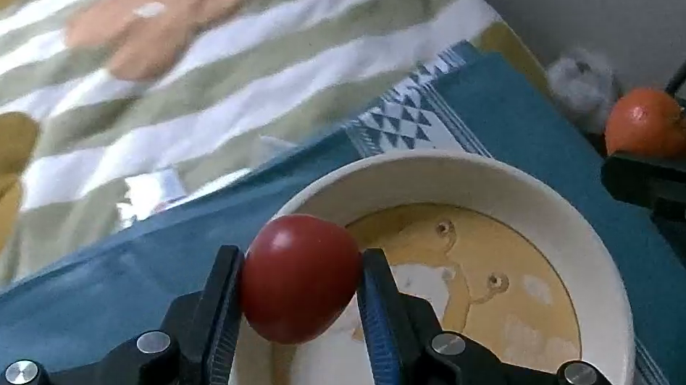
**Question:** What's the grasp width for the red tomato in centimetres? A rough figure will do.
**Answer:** about 3 cm

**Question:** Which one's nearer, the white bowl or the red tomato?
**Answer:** the red tomato

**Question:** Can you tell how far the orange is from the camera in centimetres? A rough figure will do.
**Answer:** about 12 cm

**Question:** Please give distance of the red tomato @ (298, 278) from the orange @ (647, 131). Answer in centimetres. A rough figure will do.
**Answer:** about 12 cm

